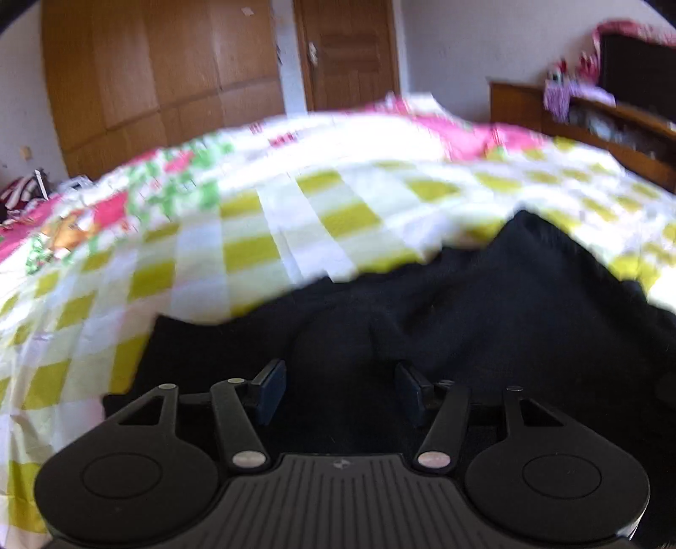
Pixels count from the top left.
I need to know if the surface at (415, 493) is closer than 3 centimeters to the camera.
No.
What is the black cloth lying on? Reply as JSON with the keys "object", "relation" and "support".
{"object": "black cloth", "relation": "on", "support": "yellow-green and white checked bedspread"}
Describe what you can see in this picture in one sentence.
My black gripper is in front of a piece of black cloth on a bed with a yellow-green and white checked cover, with a colourful pink, white and green patterned cover behind it and a wooden door and furniture in the background.
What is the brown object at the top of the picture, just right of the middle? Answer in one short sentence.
It is a closed wooden door with a metal handle.
Depth check: which is nearer the camera, the surface at (282, 234) or the surface at (131, 130)?
The surface at (282, 234).
Let me know whether the checked bedspread at (253, 236) is farther from the camera than 56 centimeters.
No.
